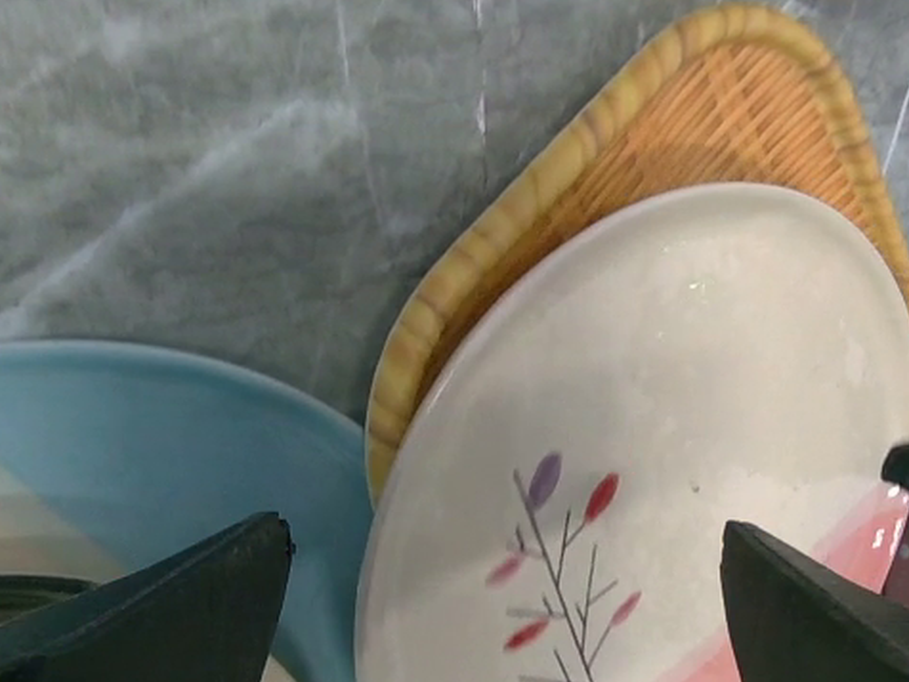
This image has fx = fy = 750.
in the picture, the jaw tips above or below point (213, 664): above
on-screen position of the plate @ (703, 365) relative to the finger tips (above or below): above
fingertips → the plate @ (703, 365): 9.6 centimeters
